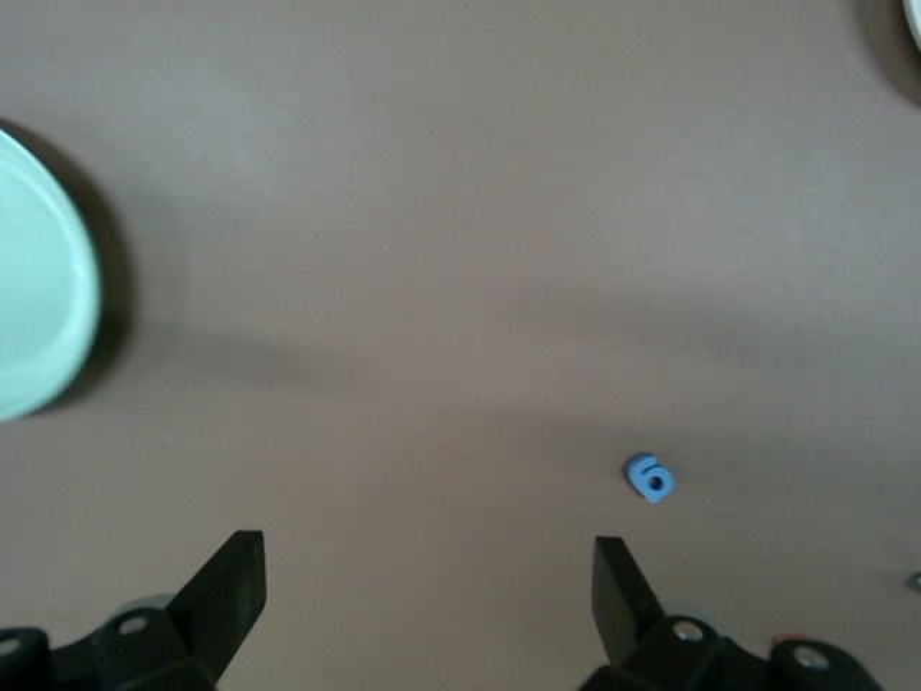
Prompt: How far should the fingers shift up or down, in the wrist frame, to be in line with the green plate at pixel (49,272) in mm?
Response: up: 96

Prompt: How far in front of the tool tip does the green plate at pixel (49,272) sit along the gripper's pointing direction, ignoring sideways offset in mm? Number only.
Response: 197

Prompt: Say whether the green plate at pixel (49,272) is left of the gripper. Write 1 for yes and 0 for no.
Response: 1

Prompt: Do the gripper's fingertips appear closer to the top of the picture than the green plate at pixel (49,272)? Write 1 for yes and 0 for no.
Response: 0

